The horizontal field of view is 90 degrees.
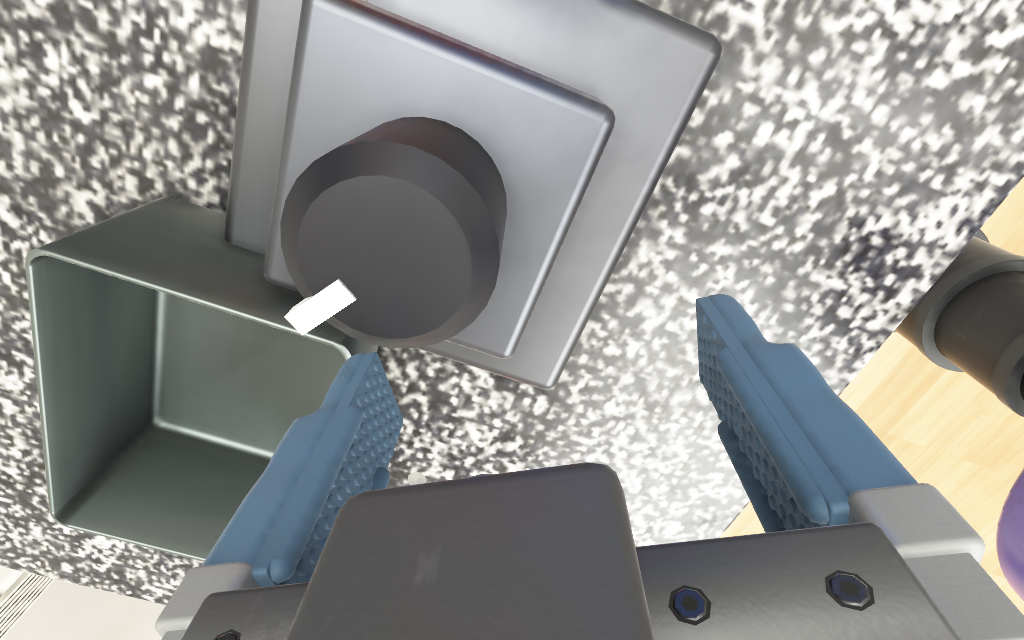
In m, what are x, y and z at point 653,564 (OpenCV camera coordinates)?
(0.018, 0.032, 0.066)

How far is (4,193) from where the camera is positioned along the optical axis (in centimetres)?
29.3

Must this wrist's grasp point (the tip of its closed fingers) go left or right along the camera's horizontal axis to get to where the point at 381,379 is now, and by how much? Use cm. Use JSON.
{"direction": "left", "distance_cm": 4.8}

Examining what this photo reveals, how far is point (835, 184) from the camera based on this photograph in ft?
0.905

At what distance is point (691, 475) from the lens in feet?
1.241

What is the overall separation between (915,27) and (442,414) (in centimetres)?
33.5

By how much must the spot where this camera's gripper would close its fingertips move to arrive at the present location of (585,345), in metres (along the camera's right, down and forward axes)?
(0.039, 0.003, 0.171)

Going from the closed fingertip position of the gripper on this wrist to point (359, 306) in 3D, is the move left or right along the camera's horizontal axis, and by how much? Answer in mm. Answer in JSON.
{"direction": "left", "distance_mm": 56}

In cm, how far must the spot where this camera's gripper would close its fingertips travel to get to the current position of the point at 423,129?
8.6

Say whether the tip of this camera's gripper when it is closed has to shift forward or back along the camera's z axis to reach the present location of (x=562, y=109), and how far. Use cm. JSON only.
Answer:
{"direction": "forward", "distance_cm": 3.1}

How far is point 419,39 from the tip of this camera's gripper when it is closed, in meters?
0.121

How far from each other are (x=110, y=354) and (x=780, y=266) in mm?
387

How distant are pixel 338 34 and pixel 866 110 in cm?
25.2

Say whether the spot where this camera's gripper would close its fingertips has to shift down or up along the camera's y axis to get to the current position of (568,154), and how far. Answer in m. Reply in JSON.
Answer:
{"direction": "up", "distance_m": 0.077}

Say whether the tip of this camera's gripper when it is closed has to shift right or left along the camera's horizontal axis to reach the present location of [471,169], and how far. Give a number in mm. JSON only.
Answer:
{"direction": "left", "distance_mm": 21}

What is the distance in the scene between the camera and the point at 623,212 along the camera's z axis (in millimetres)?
251

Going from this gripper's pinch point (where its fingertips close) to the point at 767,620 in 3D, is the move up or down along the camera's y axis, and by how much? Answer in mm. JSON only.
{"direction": "down", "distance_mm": 20}

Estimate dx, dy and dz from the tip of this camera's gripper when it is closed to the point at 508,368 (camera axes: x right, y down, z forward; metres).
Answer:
(-0.010, 0.015, 0.139)

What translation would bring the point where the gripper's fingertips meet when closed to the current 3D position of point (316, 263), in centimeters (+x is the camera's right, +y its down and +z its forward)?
(-6.7, -3.0, -0.4)

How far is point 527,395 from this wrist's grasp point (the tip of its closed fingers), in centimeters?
19.5
